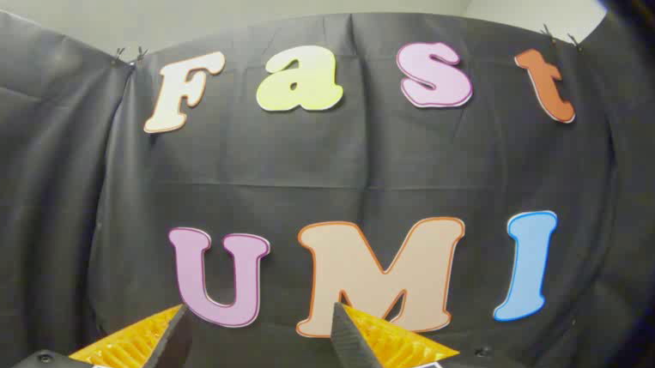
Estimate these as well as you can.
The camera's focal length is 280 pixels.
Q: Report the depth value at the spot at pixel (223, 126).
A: 69.6 centimetres
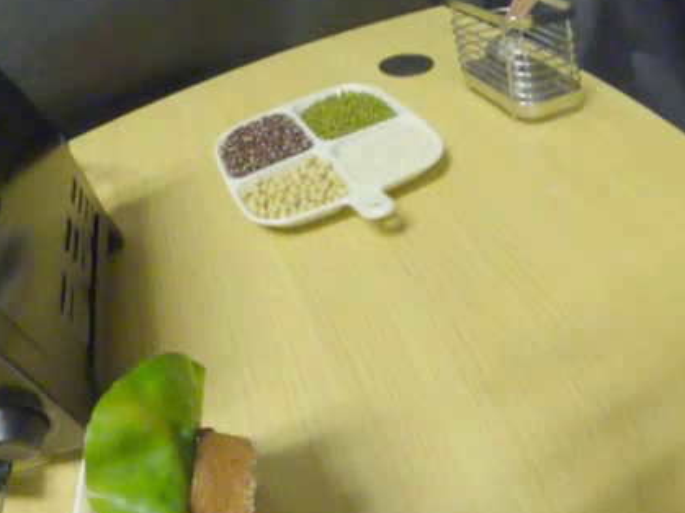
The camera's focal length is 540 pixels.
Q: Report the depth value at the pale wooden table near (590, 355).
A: 25.1 centimetres
